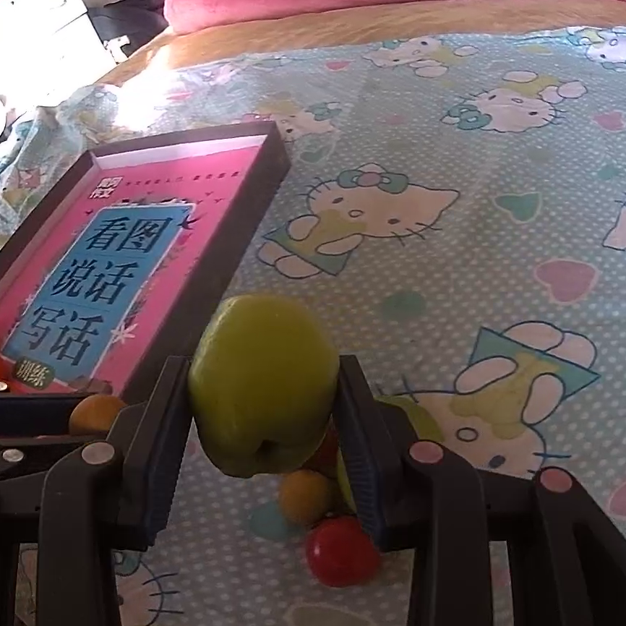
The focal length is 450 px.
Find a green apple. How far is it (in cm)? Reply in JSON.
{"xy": [262, 375], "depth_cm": 10.0}
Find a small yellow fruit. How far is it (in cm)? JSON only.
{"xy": [306, 493], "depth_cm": 15.9}
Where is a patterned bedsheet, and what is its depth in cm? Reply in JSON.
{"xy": [580, 245], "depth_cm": 20.2}
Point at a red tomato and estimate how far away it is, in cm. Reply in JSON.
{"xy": [342, 555], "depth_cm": 13.4}
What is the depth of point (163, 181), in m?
0.38
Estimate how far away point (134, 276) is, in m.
0.30
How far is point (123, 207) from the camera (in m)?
0.38
